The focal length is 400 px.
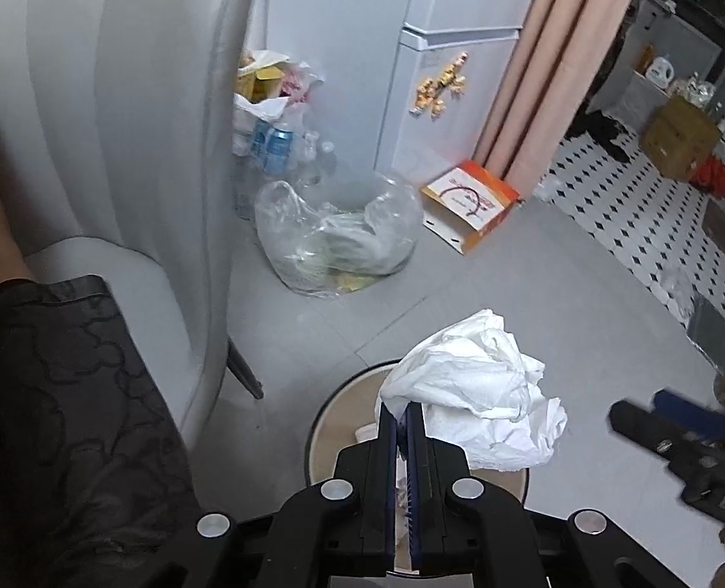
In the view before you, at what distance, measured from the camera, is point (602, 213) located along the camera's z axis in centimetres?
134.7

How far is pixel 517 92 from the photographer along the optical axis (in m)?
0.965

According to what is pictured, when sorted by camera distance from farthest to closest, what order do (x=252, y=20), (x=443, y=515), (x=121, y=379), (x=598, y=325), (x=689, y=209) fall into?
(x=689, y=209) > (x=598, y=325) > (x=252, y=20) > (x=121, y=379) > (x=443, y=515)

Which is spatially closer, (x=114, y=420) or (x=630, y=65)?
(x=114, y=420)

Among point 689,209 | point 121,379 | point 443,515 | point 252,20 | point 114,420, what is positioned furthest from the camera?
point 689,209

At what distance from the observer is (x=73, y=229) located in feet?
1.462

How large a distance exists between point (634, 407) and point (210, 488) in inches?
30.23

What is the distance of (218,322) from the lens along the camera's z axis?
36.7 cm

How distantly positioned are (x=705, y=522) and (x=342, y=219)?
4.413 feet

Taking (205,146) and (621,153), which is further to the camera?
(621,153)

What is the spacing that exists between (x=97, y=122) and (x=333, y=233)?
0.557 metres

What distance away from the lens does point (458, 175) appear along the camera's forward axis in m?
1.135

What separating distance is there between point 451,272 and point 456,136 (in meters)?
0.386

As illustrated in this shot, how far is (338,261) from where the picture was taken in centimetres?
89.8

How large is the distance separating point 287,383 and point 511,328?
584 millimetres

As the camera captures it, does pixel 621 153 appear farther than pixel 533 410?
Yes

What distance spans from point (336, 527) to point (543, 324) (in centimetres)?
106.5

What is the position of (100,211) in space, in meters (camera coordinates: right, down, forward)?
(-0.345, -0.110, 0.428)

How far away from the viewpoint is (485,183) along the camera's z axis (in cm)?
113.6

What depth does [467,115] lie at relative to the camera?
0.972m

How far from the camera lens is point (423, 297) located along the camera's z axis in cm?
100.2

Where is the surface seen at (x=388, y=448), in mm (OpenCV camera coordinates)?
(6, 39, 93)

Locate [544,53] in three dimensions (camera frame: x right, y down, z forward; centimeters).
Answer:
(46.6, -65.3, 82.9)
